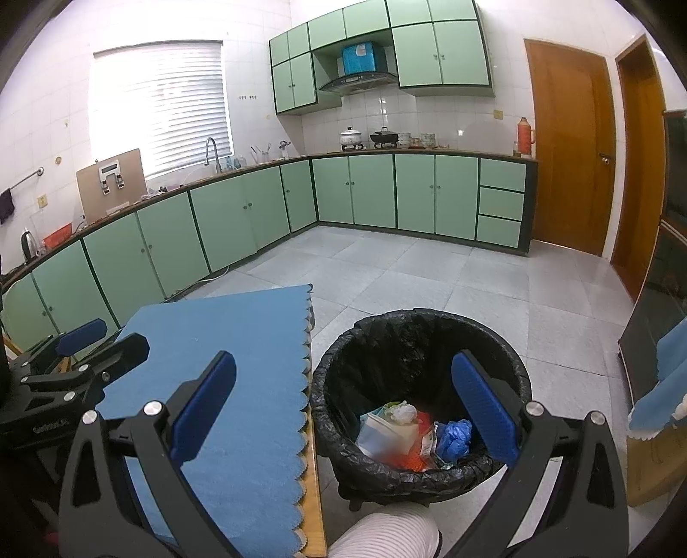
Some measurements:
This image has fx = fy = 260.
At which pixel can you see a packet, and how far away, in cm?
(380, 434), 41.8 cm
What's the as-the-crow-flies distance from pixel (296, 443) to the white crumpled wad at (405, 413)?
~28.1 cm.
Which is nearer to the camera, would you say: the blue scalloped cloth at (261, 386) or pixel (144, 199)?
The blue scalloped cloth at (261, 386).
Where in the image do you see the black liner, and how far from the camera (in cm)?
(412, 326), 48.7 cm
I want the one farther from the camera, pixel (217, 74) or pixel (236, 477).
Pixel (217, 74).
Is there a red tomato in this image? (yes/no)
No.
